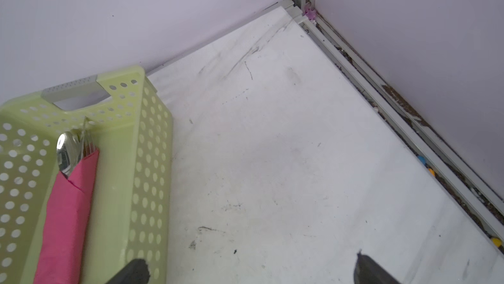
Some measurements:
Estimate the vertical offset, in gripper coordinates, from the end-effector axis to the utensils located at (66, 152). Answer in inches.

down by 2.2 in

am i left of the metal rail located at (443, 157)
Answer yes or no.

yes

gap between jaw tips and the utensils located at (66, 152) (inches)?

12.7 in

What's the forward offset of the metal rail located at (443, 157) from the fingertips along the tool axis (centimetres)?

14.7 cm

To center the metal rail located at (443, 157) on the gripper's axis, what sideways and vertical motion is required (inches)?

right by 8.8 in and down by 1.4 in

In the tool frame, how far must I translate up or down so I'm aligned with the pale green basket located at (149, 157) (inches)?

down by 1.2 in

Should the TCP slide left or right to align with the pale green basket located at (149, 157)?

left

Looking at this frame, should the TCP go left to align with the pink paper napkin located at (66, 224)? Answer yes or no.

yes

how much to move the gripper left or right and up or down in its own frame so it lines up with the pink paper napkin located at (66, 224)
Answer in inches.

left by 8.3 in and down by 4.2 in

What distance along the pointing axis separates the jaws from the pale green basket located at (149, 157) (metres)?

0.142 m

